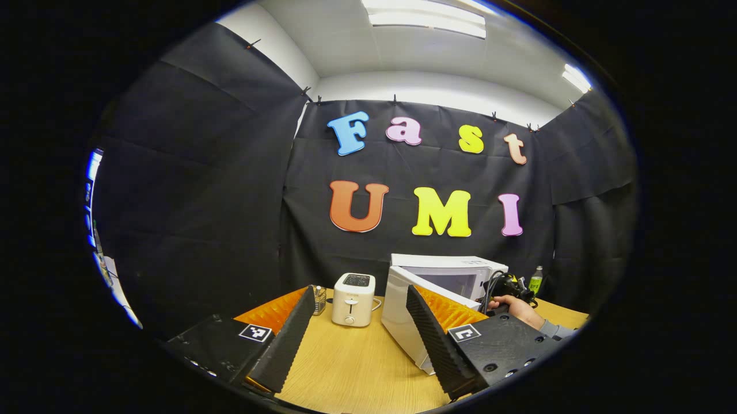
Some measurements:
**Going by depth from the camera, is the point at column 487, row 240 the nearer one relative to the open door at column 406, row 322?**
no

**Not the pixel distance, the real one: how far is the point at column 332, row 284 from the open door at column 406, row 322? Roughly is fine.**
Just about 59 cm.

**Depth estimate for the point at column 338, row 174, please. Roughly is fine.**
The camera is 96 cm from the point at column 338, row 174.

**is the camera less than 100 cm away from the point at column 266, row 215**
yes

